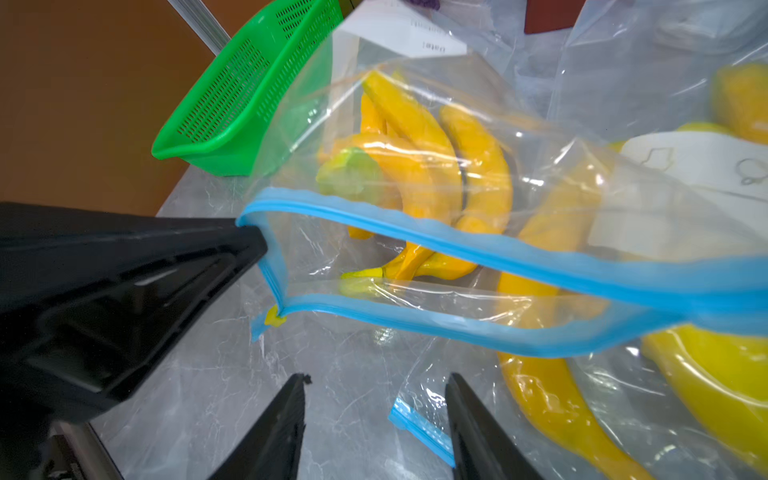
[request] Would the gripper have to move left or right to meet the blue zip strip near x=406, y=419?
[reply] right
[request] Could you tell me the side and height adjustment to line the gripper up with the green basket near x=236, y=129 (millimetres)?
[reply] left: 172 / up: 49
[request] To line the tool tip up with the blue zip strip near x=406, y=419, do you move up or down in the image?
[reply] down
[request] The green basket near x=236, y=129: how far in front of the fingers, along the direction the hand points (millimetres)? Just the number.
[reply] 281
